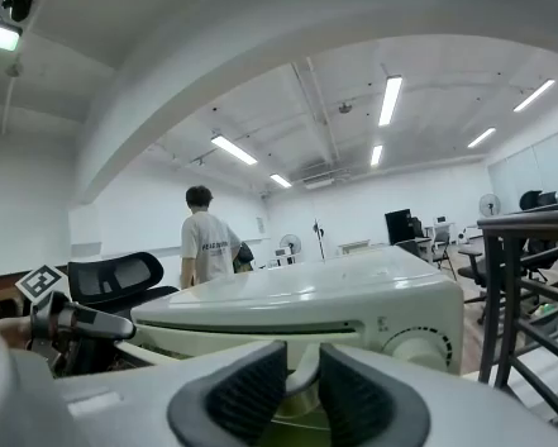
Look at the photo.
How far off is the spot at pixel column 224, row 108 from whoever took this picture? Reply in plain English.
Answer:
Somewhere near 2.82 metres.
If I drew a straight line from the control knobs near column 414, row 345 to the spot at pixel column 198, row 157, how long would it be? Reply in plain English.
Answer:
Somewhere around 4.11 metres.
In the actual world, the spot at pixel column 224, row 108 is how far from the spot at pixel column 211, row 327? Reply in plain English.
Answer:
They're about 3.37 metres apart.
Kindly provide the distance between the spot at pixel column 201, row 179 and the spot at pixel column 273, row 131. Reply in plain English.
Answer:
Approximately 1.86 metres.
